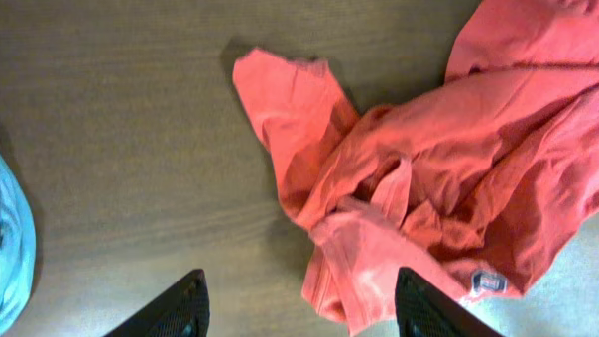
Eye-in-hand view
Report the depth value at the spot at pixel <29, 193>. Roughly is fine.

I'd estimate 31 cm.

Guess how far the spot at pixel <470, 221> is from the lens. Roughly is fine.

I'd estimate 32 cm.

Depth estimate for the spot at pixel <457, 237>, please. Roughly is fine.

Its depth is about 30 cm.

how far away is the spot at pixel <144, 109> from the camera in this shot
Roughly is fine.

It's 31 cm away.

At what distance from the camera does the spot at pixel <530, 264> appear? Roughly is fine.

It's roughly 31 cm from the lens.

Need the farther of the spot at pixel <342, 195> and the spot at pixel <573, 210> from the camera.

The spot at pixel <573, 210>, I'd say.

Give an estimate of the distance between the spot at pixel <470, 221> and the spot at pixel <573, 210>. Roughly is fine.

The distance is about 14 cm.

